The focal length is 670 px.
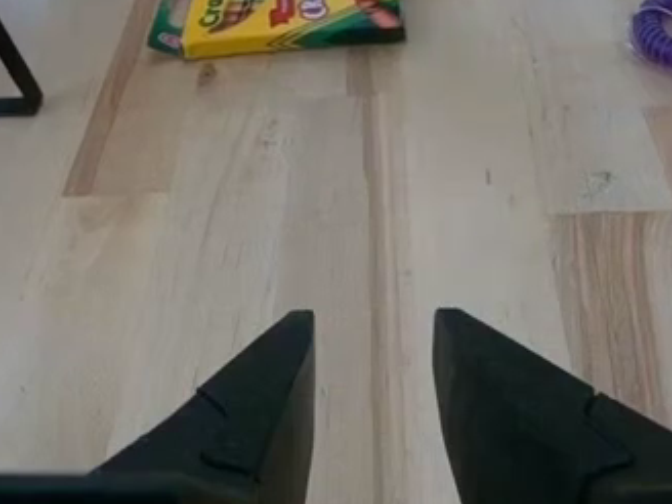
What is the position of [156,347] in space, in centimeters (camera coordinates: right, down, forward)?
(-5.6, 3.0, 20.8)

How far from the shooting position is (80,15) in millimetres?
323

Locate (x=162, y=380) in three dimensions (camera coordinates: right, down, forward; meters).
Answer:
(-0.052, 0.038, 0.201)

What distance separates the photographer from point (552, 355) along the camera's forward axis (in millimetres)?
193

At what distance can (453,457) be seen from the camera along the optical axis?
0.10 metres

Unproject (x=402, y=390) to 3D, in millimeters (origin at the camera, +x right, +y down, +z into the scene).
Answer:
(19, 39, 192)

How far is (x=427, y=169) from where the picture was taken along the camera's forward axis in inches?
9.44

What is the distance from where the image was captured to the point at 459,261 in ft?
0.71

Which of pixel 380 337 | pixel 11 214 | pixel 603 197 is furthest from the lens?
pixel 11 214

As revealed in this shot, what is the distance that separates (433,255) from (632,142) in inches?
3.40

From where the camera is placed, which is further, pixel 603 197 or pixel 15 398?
pixel 603 197

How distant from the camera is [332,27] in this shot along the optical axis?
279 millimetres

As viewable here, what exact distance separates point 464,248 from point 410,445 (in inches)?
2.66

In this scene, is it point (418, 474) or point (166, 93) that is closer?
point (418, 474)

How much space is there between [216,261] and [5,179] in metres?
0.10

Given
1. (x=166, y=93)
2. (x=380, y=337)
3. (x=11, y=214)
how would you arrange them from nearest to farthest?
(x=380, y=337)
(x=11, y=214)
(x=166, y=93)

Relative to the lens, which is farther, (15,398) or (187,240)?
(187,240)

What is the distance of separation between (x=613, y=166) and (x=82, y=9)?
10.26 inches

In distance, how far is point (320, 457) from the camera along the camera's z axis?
0.599 feet

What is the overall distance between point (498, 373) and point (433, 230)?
0.470 feet

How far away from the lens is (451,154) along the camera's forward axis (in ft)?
0.80

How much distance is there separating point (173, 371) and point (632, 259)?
0.479 feet

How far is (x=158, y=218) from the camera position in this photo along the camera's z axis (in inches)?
9.41
